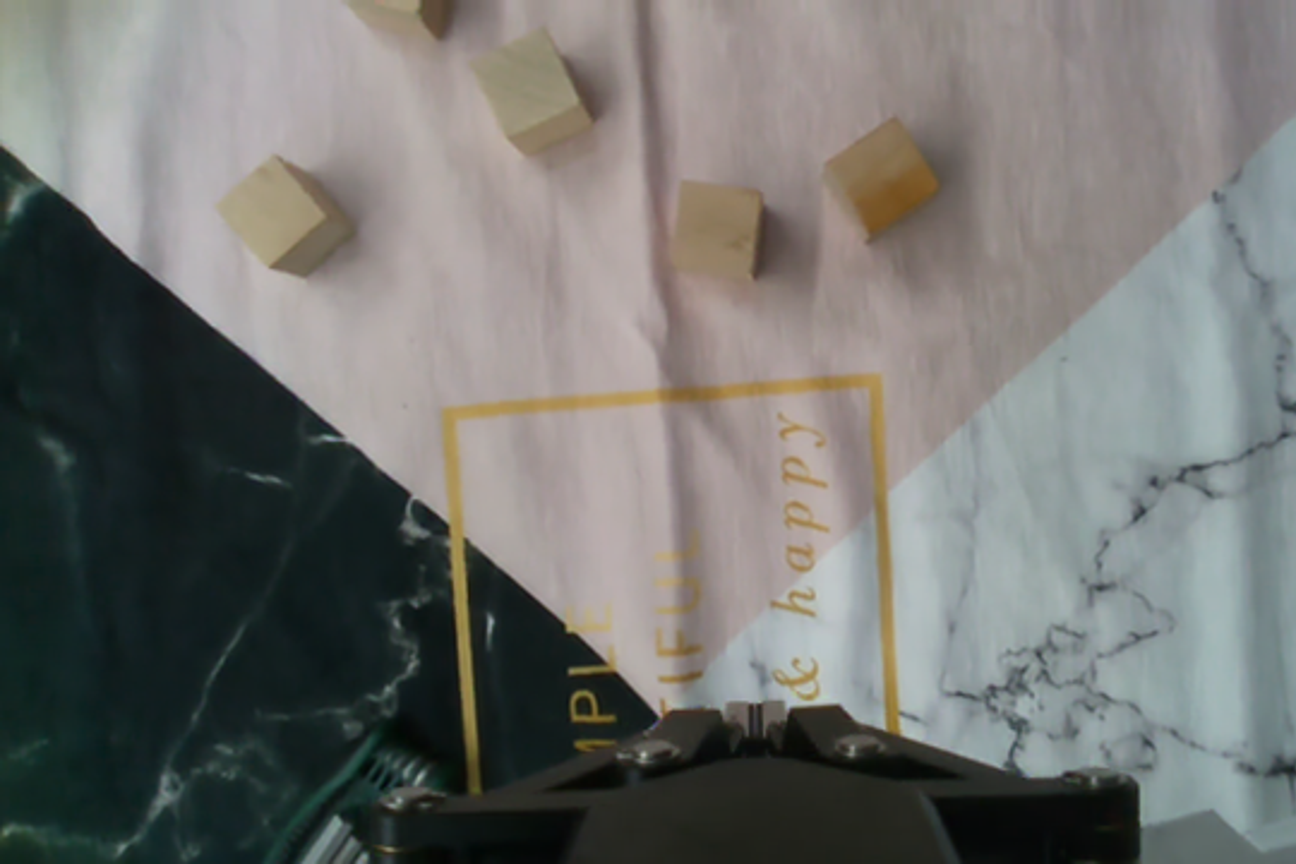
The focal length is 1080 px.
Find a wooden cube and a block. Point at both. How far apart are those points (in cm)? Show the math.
Wooden cube: at (877, 176), depth ~ 39.6 cm
Block: at (279, 212), depth ~ 39.1 cm
Offset in the image plane ~ 21.6 cm
Depth offset = 39.6 - 39.1 = 0.5 cm
Straight-line distance = sqrt(offset in the image plane**2 + depth offset**2) = sqrt(21.6**2 + 0.5**2) = 21.6 cm
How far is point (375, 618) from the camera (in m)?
0.422
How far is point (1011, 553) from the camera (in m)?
0.425
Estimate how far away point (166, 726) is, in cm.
42.2
